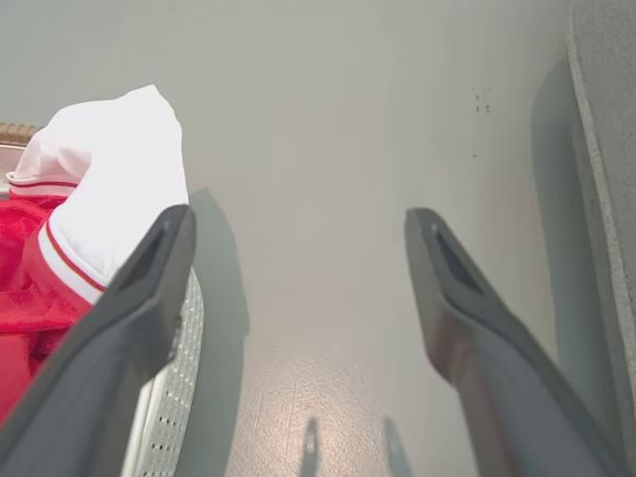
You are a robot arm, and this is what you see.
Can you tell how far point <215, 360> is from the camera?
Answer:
15.1 inches
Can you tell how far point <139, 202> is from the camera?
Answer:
9.9 inches
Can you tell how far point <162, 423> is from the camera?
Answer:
10.4 inches
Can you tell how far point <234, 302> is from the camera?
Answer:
15.8 inches
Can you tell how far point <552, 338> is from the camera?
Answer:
15.2 inches
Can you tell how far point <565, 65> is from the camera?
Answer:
18.9 inches
